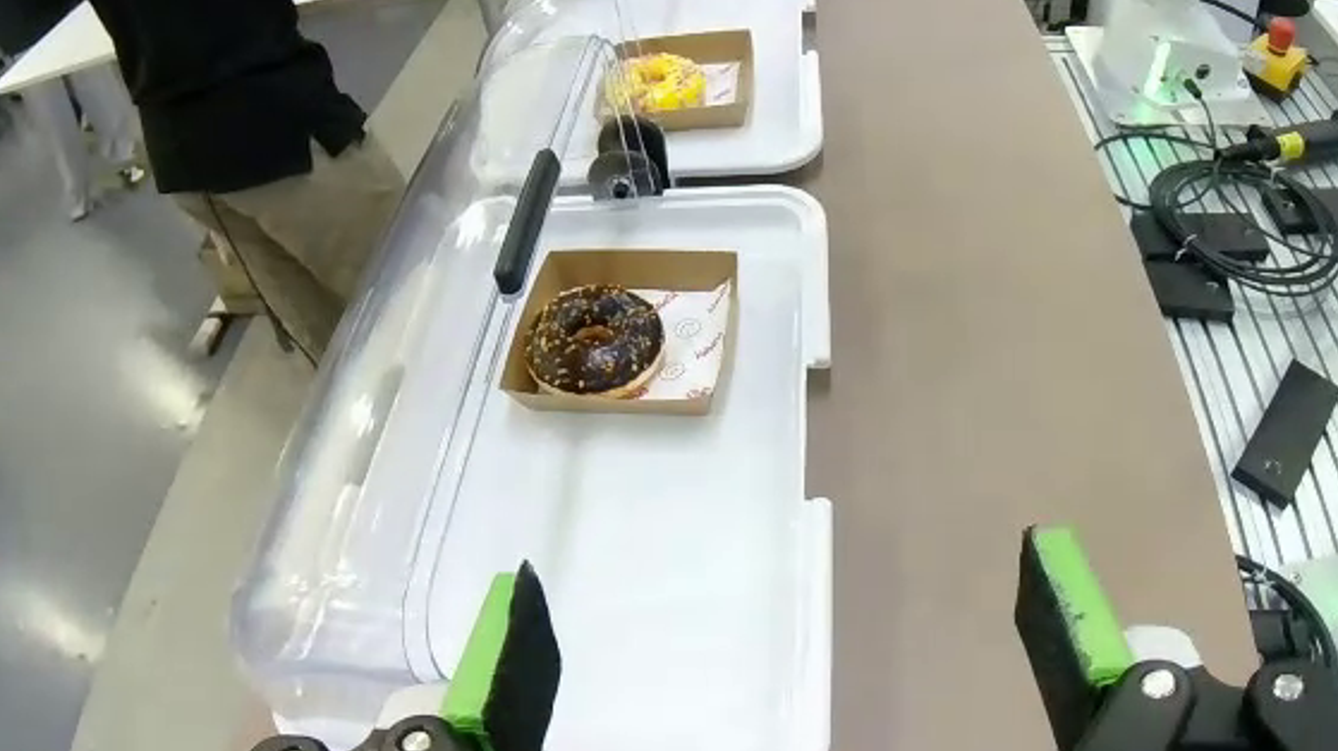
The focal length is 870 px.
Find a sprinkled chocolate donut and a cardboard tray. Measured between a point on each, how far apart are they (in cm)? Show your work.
Sprinkled chocolate donut: pixel (597, 338), depth ≈ 57.0 cm
Cardboard tray: pixel (661, 269), depth ≈ 62.0 cm
Offset across the image ≈ 6.3 cm
Depth offset = 62.0 − 57.0 = 5.0 cm
Straight-line distance = √(offset across the image² + depth offset²) = √(6.3² + 5.0²) = 8.0 cm
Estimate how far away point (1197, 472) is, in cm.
47.7
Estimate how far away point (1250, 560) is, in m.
0.549
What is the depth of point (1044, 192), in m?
0.667
